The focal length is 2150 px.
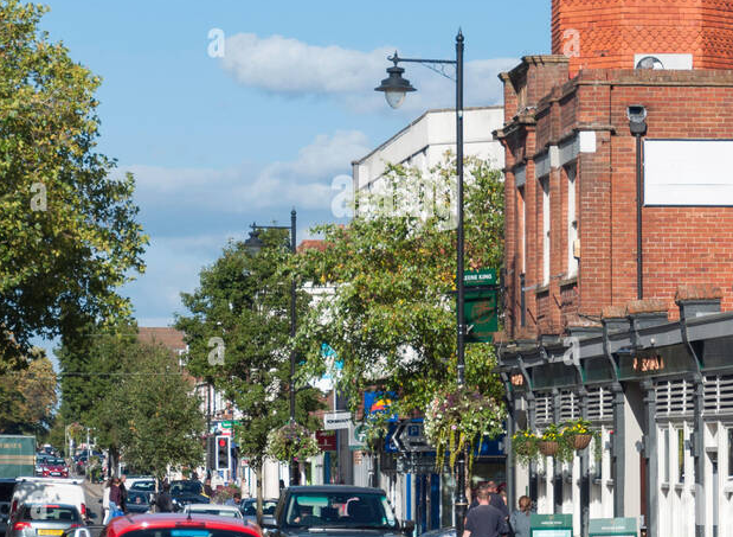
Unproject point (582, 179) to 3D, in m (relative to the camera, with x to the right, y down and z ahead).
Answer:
(4.11, -1.69, 41.00)

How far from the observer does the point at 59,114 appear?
55.4 meters

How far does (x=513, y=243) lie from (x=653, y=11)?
6127mm

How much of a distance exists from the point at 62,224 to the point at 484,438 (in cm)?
1222

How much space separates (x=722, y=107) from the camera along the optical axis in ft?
135

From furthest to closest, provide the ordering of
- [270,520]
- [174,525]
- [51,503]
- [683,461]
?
[51,503] → [270,520] → [683,461] → [174,525]

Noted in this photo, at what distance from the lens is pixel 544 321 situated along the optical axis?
1741 inches

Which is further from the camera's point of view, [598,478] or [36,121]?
[36,121]

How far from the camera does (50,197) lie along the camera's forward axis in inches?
2072

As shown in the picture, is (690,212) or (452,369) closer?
(690,212)

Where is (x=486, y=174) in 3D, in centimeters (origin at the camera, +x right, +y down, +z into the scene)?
(298, -233, 5358)

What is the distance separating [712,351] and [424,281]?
17806 millimetres

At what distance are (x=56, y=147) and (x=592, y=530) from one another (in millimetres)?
27183

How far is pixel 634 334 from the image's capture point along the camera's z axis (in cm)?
3548

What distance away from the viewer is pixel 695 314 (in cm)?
3193

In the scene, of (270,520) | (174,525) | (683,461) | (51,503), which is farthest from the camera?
(51,503)

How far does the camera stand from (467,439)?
41.3 metres

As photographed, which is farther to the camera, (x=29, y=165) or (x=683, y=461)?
(x=29, y=165)

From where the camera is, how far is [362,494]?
113ft

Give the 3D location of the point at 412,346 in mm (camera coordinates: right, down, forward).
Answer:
(1104, 1867, 51472)

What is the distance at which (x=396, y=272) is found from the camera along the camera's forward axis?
163 feet

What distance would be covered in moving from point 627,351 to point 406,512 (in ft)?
111

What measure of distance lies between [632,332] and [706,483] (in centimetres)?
398
